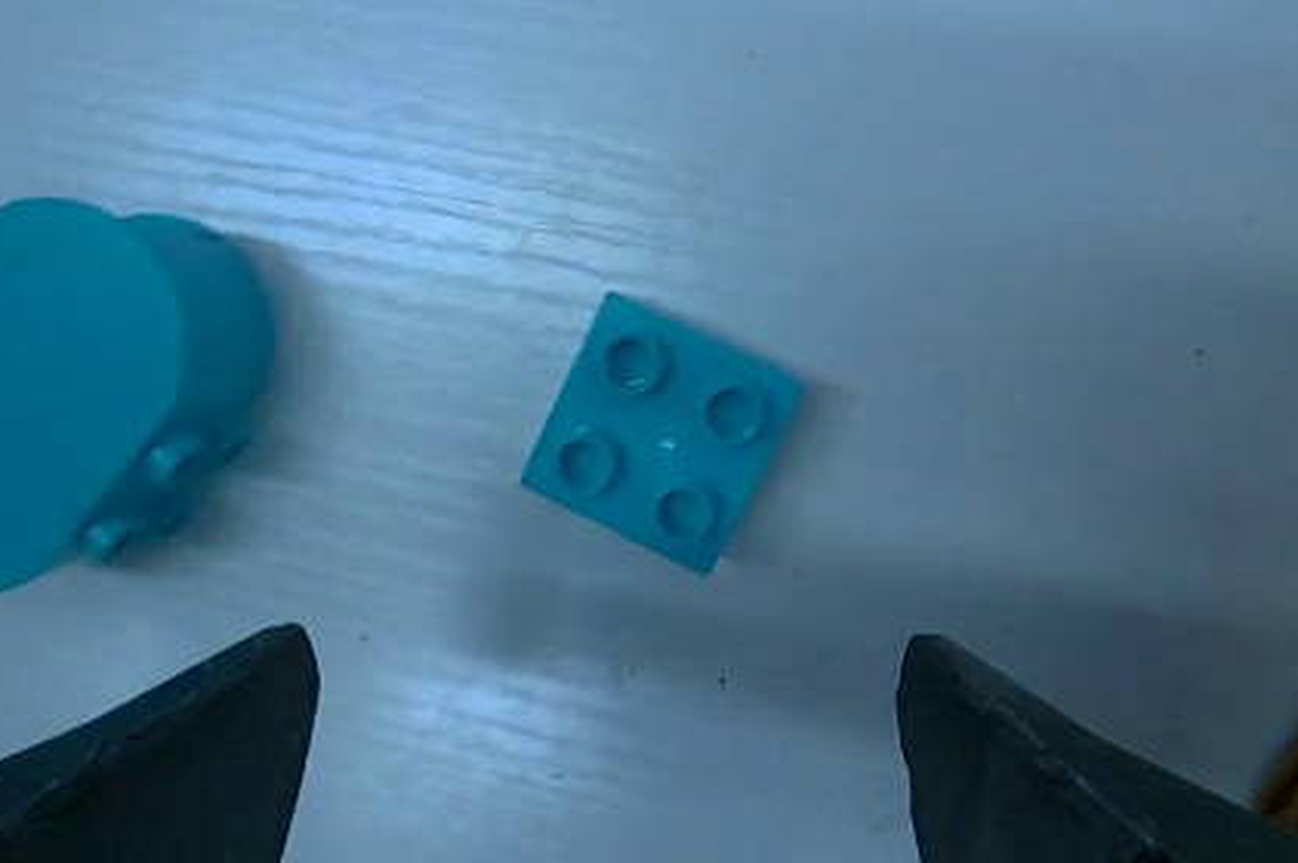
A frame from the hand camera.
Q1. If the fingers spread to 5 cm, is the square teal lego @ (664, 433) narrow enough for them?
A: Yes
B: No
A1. A

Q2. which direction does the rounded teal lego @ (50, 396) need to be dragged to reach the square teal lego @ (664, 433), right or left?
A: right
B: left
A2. A

